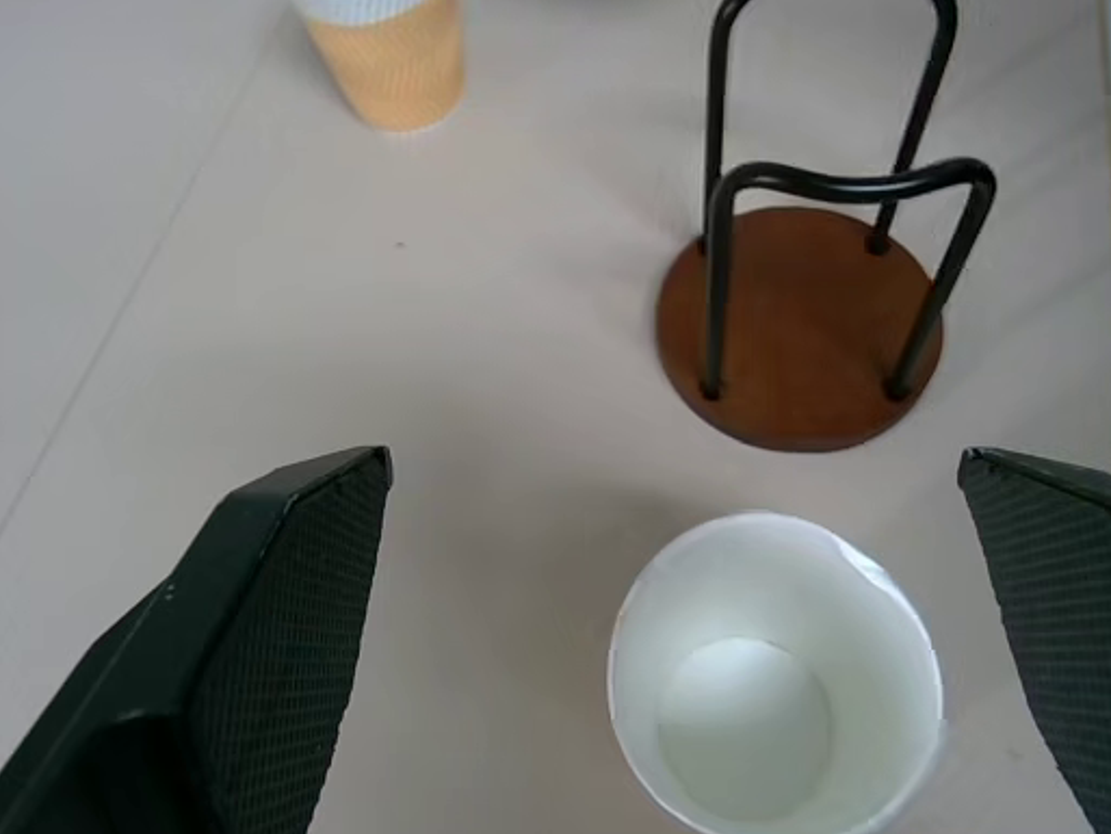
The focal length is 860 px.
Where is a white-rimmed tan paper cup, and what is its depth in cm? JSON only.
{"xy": [774, 676], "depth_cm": 26.7}
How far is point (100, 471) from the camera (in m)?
0.33
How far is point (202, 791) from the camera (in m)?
0.06
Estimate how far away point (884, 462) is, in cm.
30.1
